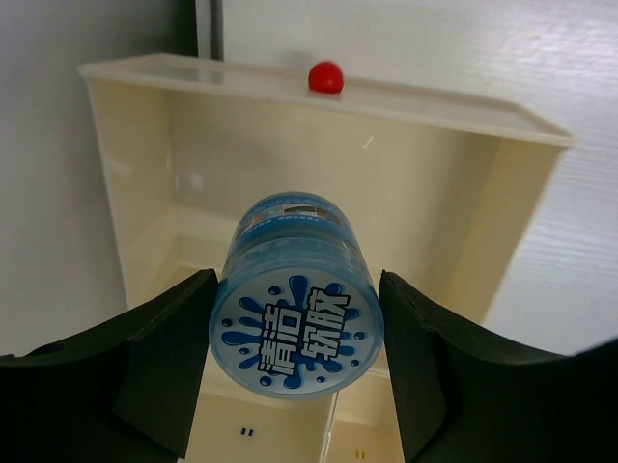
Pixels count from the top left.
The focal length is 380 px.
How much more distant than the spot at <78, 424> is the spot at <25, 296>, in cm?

15.2 centimeters more distance.

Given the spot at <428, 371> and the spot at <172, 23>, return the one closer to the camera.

The spot at <428, 371>, by the look of it.

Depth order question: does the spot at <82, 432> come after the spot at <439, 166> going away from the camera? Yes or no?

no

